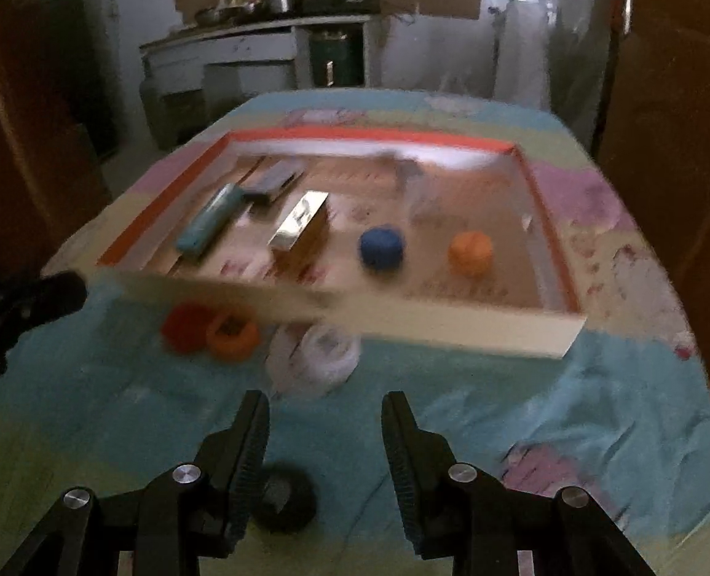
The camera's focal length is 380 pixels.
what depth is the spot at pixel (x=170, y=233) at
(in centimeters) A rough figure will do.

29

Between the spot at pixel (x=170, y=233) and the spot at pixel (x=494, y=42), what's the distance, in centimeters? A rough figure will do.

203

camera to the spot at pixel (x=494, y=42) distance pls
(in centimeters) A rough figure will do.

160

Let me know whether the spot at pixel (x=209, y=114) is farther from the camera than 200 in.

No.

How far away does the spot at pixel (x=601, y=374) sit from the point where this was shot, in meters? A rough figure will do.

0.18

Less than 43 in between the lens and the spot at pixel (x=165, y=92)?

No.

